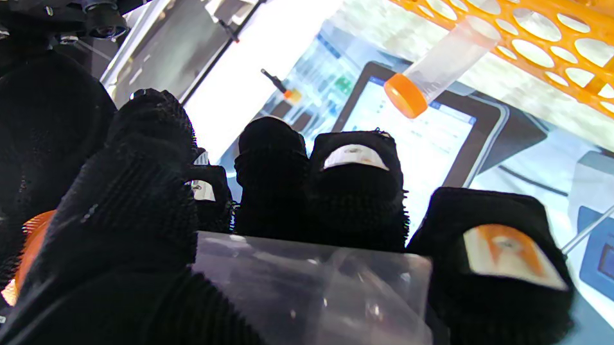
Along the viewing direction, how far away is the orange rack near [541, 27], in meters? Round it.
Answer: 0.21 m
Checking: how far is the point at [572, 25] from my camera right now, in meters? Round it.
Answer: 0.19 m
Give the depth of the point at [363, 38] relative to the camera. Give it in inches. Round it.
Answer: 33 in
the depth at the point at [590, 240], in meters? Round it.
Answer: 0.53 m
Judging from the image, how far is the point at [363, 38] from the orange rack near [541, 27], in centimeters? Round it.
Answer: 67 cm
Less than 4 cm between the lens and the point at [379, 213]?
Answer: no
